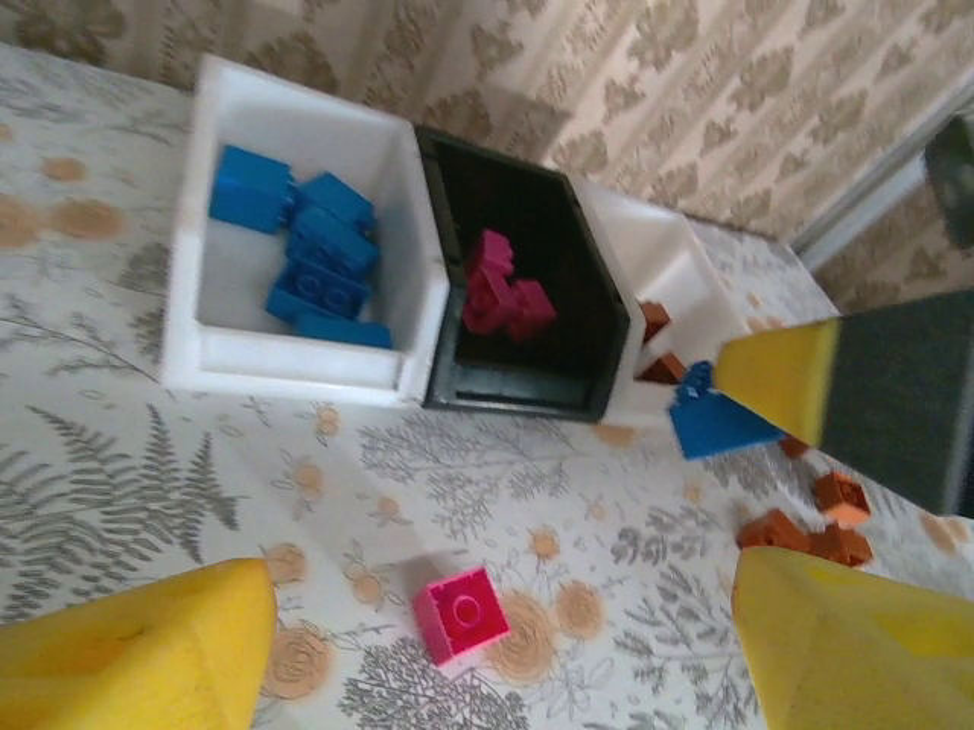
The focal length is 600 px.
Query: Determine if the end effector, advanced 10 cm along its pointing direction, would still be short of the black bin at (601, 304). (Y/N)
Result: Y.
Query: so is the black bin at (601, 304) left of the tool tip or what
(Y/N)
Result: N.
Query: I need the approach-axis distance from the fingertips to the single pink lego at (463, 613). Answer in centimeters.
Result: 11.9 cm forward.
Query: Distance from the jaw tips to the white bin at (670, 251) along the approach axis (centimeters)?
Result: 40.8 cm from the fingertips.
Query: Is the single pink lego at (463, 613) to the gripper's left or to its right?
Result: left
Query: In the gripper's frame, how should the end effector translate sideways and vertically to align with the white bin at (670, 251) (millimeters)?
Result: The in-plane displacement from the gripper axis to the white bin at (670, 251) amounts to 143 mm to the right and 56 mm down.
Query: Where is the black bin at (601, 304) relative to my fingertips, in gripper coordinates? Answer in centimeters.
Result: In the gripper's own frame, the offset from the fingertips to the black bin at (601, 304) is 6.5 cm to the right, 5.4 cm down and 27.6 cm forward.
